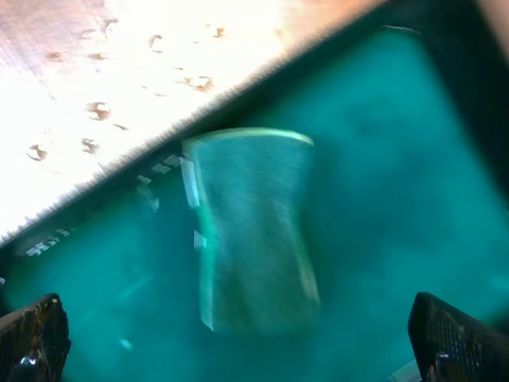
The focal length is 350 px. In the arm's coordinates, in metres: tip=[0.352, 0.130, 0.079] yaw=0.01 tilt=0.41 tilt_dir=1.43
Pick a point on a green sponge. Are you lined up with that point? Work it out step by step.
Green sponge: at (251, 160)
Going straight down, the gripper lands at: (227, 252)
Gap right in the picture ≈ 0.010 m
Gap up in the picture ≈ 0.045 m
Picture right, in the arm's axes = (cos(yaw), sin(yaw)) = (cos(0.01), sin(0.01)) = (1.000, 0.010)
Picture up, in the arm's axes = (-sin(yaw), cos(yaw)) = (-0.010, 1.000)
Move = gap right × picture right + gap up × picture up = 0.010 × (1.000, 0.010) + 0.045 × (-0.010, 1.000) = (0.010, 0.045) m
Target = tip + move = (0.352, 0.130) + (0.010, 0.045) = (0.362, 0.175) m
Distance to move = √(0.010² + 0.045²) = 0.046 m
Lined up (within 0.02 m)? 0.046 ≥ 0.02, so no
